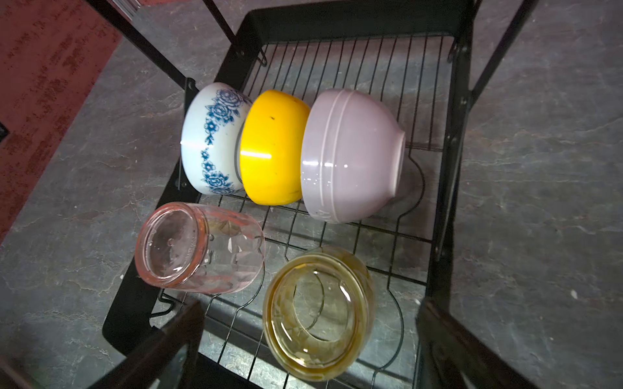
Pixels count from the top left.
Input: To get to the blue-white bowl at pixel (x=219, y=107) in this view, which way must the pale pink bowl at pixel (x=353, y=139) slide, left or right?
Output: left
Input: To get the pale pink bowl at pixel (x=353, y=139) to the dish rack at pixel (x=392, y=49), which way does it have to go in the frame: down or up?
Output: up
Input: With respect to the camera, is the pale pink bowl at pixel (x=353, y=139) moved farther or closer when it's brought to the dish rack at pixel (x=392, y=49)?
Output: farther
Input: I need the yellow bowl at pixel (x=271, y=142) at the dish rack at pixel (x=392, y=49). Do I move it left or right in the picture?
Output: right
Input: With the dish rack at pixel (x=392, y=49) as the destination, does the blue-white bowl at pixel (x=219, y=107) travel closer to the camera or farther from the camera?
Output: farther
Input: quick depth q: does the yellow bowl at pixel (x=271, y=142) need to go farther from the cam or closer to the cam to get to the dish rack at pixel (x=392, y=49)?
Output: farther
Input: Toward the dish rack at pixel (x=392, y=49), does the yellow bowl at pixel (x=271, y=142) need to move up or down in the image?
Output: up
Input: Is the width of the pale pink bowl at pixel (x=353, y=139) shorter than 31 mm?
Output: no
